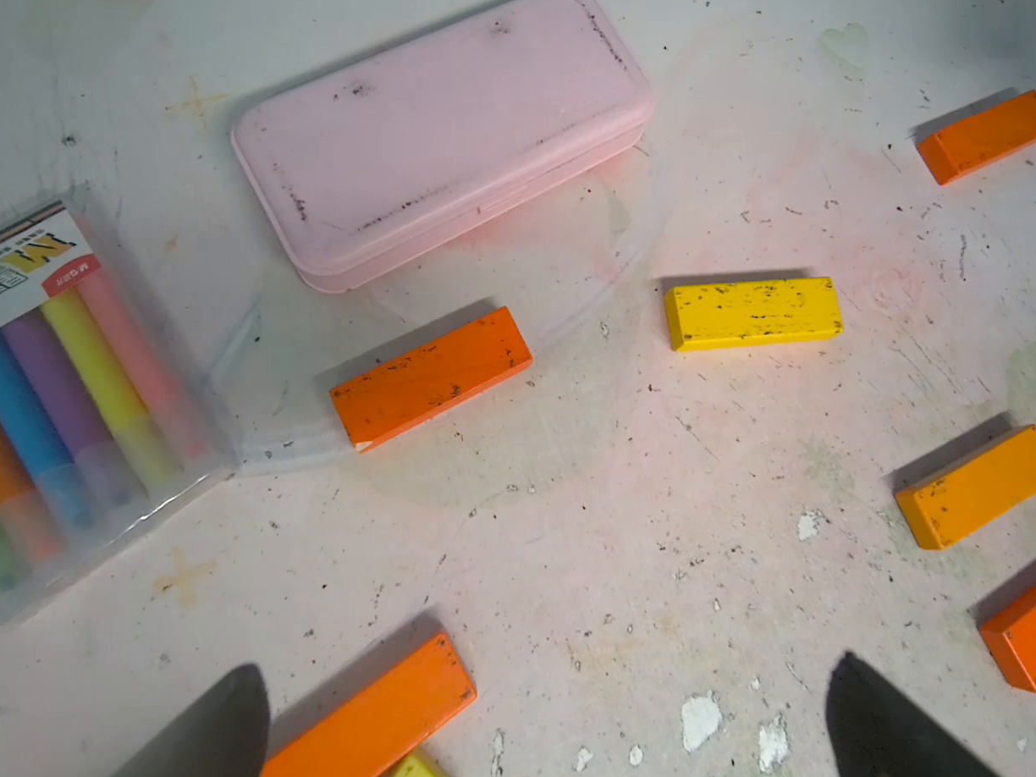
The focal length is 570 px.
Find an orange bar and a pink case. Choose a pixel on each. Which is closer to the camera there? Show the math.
Orange bar: at (392, 716), depth ≈ 22.6 cm
Pink case: at (426, 137), depth ≈ 27.0 cm
Comparison: 22.6 < 27.0
Closer: orange bar
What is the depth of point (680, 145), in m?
0.325
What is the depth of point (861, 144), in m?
0.344
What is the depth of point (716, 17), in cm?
35.3
